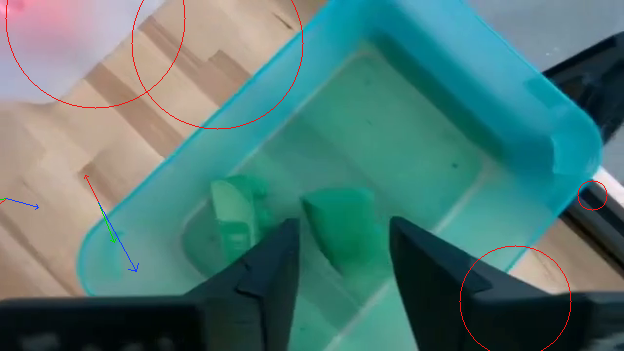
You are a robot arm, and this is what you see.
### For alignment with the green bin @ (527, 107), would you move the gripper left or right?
right

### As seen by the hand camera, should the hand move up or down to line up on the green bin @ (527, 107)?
up

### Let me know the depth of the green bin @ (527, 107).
146 mm

